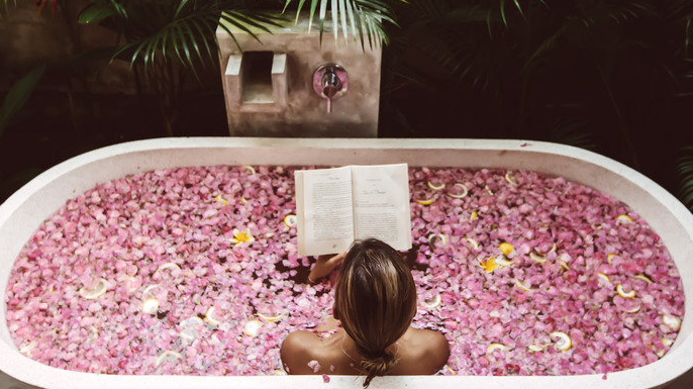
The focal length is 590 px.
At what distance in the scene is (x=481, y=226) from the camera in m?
2.29

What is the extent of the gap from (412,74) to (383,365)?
5.02 feet

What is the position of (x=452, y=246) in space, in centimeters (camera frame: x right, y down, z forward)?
(40, 20, 223)

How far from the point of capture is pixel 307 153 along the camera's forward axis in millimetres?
2308

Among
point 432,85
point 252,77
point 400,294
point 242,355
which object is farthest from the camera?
point 432,85

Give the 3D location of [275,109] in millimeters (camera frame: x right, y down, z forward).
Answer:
(-264, -315, 2174)

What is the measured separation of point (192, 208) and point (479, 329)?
1.17m

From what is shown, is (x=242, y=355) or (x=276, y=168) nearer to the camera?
(x=242, y=355)

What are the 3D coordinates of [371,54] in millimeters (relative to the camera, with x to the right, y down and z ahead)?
(89, -505, 2107)

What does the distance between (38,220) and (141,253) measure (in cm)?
39

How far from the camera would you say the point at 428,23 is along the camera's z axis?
2.39m

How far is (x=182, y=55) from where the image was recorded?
2.70 meters

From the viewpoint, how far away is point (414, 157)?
2.33 metres

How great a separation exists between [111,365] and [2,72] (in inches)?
72.7

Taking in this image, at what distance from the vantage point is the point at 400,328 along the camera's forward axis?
4.79 ft

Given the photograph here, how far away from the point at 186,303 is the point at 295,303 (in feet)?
1.25

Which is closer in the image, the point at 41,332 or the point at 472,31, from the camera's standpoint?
the point at 41,332

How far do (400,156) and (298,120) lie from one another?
1.40ft

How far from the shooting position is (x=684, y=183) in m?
2.23

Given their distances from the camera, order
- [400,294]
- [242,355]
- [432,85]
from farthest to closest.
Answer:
[432,85] → [242,355] → [400,294]

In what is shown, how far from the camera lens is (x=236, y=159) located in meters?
2.35

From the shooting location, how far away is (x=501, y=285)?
83.2 inches

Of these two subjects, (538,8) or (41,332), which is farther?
(538,8)
